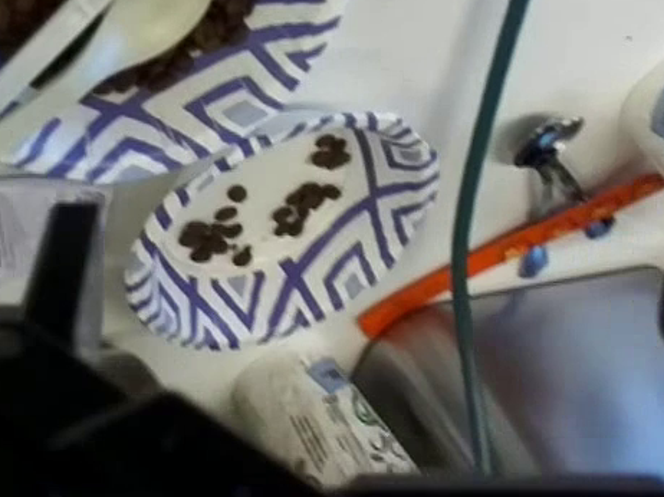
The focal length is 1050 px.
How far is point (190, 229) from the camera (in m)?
0.469
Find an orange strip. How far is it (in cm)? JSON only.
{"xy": [506, 249], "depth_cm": 59.1}
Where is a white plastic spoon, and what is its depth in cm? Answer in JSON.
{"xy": [160, 6], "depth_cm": 37.6}
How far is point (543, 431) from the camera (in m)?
0.579
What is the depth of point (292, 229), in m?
0.515
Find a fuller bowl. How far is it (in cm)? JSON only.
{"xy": [187, 105], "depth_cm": 40.3}
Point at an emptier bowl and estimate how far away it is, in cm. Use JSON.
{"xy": [319, 265], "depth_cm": 52.0}
